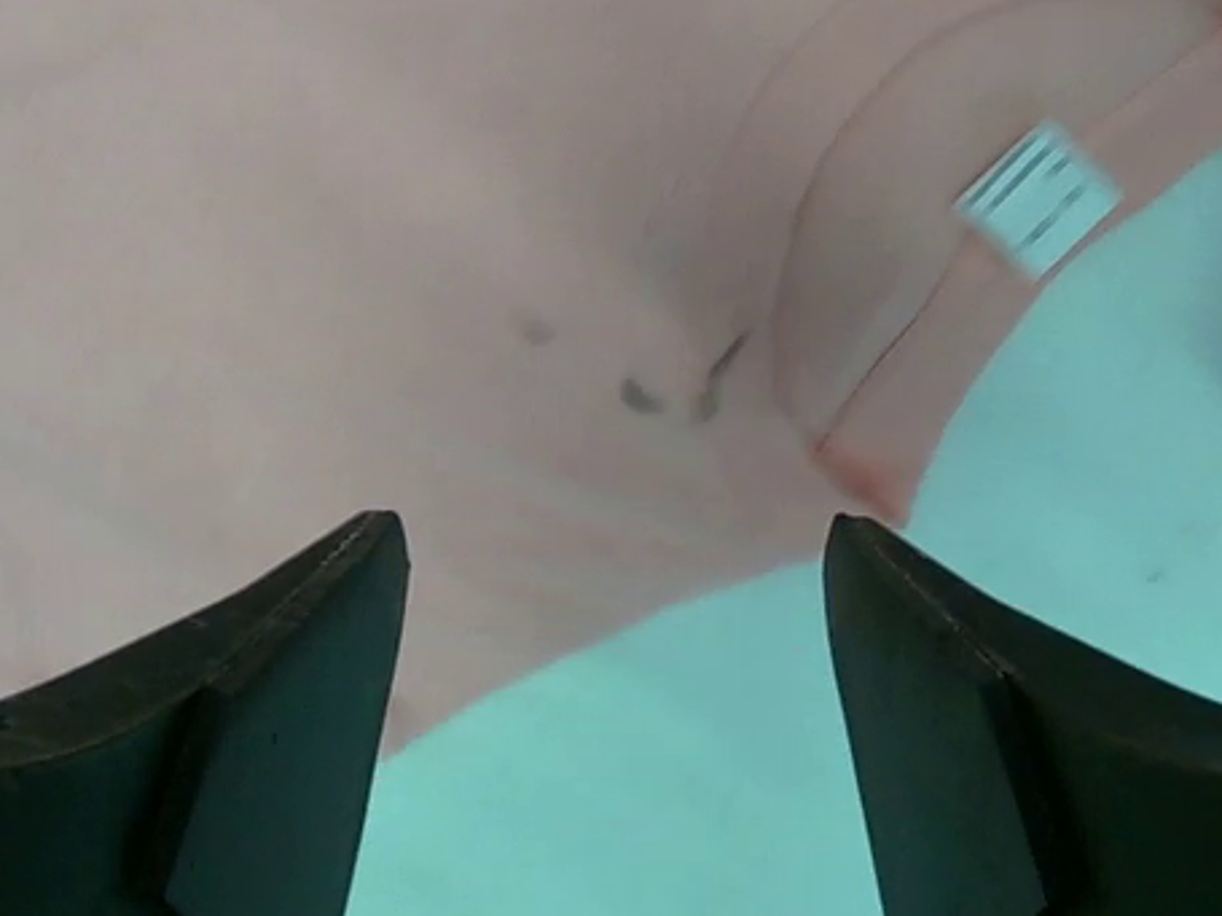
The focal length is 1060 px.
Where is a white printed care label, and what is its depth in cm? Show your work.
Location: (1046, 194)
Edges: (998, 244), (1085, 156)
Span in pixels = sqrt((1085 - 998)^2 + (244 - 156)^2) = 124 px
Actual span ≈ 2.8 cm
Depth = focal length * actual span / span in pixels = 1060 * 2.8 / 124 = 23.9 cm
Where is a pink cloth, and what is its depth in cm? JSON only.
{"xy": [288, 135], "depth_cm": 23.0}
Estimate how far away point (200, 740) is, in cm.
7.9
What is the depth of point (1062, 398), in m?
0.28
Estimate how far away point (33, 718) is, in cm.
7.6
